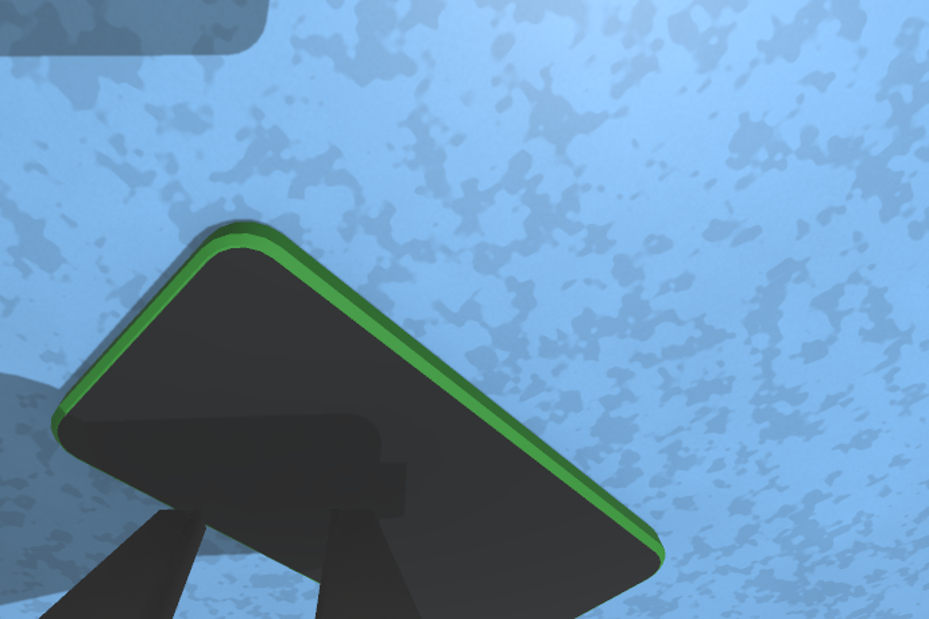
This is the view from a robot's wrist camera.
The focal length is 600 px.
Operator question: how far should I jog the arm left/right and up/down to center on the phone seen at (344, 422)? [millimeters] No need to be exact. Spell it out. Answer: fifteen millimetres to the right / fifteen millimetres up
How far is the spot at pixel (548, 142) from the end effector fingertips? [millimeters] No need to be exact. Spell it out. Answer: ninety-three millimetres
Determine if the end effector, advanced 30 millimetres along its pointing direction, would still be short of the phone seen at (344, 422). True or false? Answer: false
Looking down the gripper's axis, how far ahead of the tips is the spot at pixel (124, 111)? [millimeters] No need to be exact. Spell it out. Answer: twelve millimetres
Alignment to the spot at pixel (124, 111), two components please: lateral and vertical. [millimeters] No need to be exact. Spell it out. Answer: nineteen millimetres to the left / eighty millimetres up
